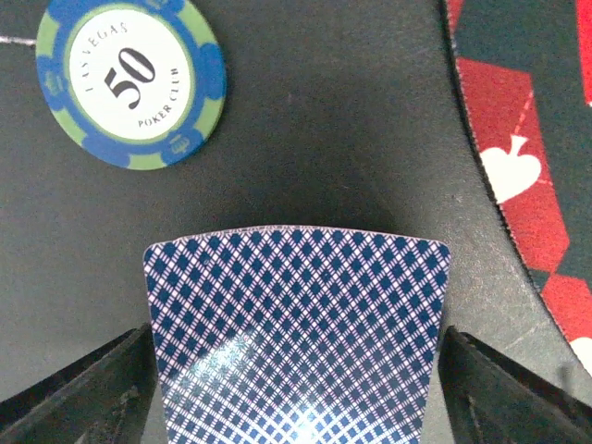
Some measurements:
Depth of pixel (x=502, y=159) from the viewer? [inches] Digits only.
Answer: 3.2
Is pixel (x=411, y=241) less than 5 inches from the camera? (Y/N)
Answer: Y.
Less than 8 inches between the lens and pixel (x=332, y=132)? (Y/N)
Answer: Y.
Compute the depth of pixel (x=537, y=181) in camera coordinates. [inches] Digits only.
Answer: 3.2
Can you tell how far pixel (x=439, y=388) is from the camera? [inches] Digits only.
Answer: 4.1
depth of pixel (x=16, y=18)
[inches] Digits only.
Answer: 3.0
